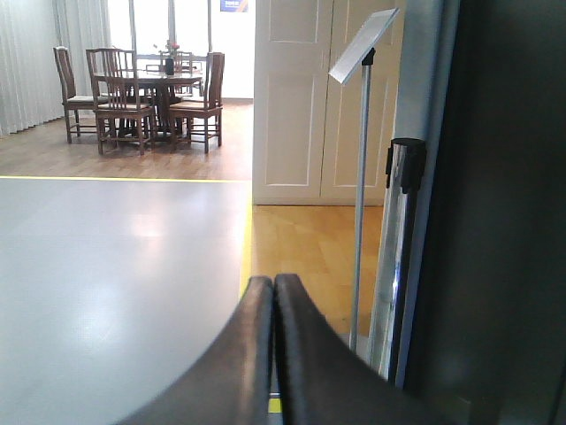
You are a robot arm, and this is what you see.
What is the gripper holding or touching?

The gripper doesn't appear to be holding anything.

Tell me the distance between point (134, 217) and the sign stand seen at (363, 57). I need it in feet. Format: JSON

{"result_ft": 6.8}

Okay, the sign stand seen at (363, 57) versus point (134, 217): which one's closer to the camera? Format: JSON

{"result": "sign stand seen at (363, 57)"}

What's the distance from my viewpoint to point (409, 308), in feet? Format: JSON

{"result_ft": 3.3}

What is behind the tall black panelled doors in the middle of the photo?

The panelled doors are off-white, not black, and they're closed.

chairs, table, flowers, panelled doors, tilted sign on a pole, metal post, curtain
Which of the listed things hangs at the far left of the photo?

Curtain

